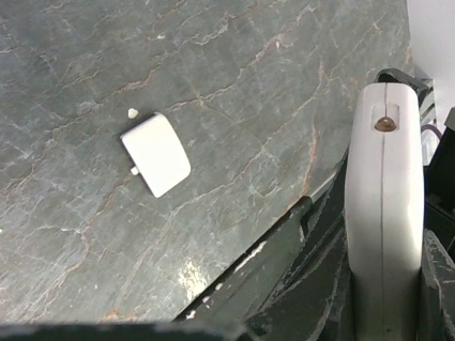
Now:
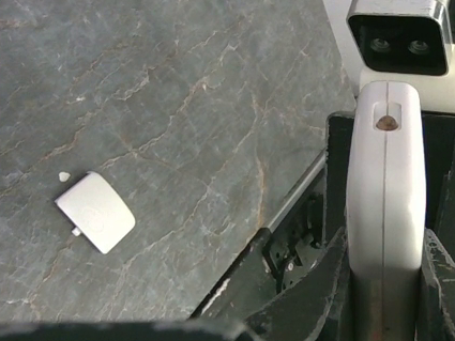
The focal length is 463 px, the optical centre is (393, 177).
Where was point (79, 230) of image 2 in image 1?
[137, 169]
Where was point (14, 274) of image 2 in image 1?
[71, 202]
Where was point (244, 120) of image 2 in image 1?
[308, 85]
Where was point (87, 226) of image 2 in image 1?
[145, 166]
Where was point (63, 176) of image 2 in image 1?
[132, 113]
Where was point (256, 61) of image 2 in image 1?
[330, 26]
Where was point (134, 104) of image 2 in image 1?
[209, 51]
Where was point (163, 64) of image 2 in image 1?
[243, 15]
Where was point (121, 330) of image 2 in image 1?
on the gripper
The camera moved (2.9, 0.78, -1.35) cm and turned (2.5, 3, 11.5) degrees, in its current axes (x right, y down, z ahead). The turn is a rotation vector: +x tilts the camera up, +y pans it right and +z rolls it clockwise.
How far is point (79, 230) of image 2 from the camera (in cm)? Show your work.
Match in image 1: (137, 169)
Lens distortion: small
With the camera's turn undone = (137, 169) rotated by (-2.5, -3, -11.5) degrees = (110, 245)
Shift in x = 110 − 79 = 31 px
Pixels from centre = 110 − 393 = -283 px
Depth = (focal length × move right − pixels from centre × move ahead) ÷ shift = (463 × 2.9 − (-283) × (-1.35)) ÷ 31 = (1342.7 − 382.05) ÷ 31 = 960.65 ÷ 31 = 31.0 cm
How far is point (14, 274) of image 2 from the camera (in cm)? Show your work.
Match in image 1: (71, 202)
Lens distortion: too large to triangulate
Estimated depth ≈ 26.5 cm
